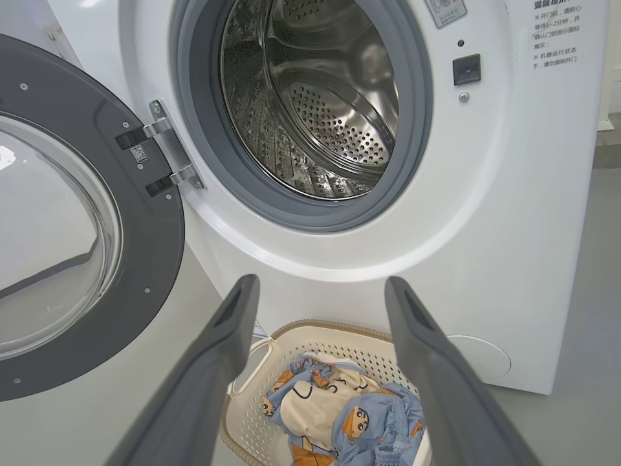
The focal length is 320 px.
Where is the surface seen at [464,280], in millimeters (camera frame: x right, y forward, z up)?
(180, 366, -56)

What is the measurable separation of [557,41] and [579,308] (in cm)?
52.8

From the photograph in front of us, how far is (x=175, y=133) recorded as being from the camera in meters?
0.443

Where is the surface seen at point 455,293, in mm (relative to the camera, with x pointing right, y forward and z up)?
(176, 383, -74)

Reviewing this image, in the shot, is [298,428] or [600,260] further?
[600,260]

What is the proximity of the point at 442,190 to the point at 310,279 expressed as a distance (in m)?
0.248

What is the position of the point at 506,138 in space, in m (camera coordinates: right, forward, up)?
(0.166, 0.262, 0.080)

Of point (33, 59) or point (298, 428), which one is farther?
point (298, 428)

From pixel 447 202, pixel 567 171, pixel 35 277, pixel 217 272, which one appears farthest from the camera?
pixel 217 272

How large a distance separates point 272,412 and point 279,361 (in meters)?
0.079

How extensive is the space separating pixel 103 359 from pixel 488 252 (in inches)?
21.53

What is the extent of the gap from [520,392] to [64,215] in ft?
2.232

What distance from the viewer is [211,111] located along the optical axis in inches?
17.22

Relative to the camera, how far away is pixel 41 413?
726 mm

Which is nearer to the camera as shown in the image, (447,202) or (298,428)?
(447,202)

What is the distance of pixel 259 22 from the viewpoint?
1.829 ft

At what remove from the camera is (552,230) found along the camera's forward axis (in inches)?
11.27

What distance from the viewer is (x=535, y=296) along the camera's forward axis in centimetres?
33.5

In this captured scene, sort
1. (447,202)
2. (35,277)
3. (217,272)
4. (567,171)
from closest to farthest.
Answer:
(567,171), (447,202), (35,277), (217,272)

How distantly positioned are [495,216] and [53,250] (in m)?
0.523

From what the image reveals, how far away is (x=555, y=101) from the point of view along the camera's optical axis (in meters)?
0.230

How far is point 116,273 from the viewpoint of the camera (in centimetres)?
43.6

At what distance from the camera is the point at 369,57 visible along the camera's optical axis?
0.577 meters
